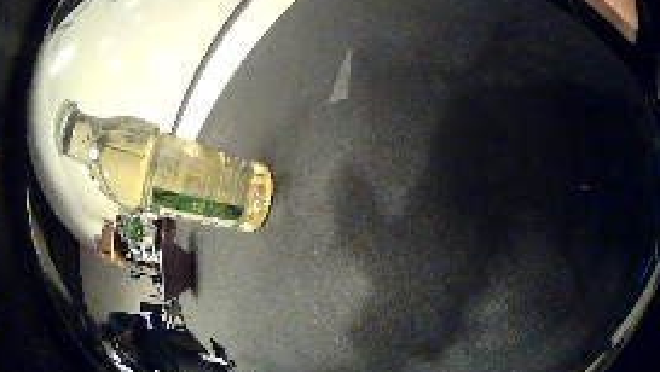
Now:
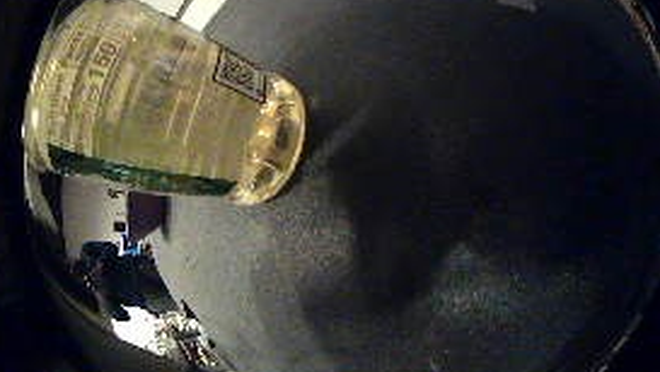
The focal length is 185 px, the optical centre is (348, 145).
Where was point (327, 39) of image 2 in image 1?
[269, 145]
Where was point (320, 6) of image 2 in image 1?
[266, 120]
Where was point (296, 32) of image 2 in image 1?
[257, 140]
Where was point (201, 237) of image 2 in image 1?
[221, 278]
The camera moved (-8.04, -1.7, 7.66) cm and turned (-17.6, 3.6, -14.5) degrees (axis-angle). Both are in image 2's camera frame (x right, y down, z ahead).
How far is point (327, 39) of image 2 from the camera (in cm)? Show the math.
In image 1: (269, 145)
Lens distortion: too large to triangulate
Estimated depth ≈ 10.9 cm
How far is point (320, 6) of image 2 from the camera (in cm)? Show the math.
In image 1: (266, 120)
Lens distortion: too large to triangulate
Estimated depth ≈ 12.7 cm
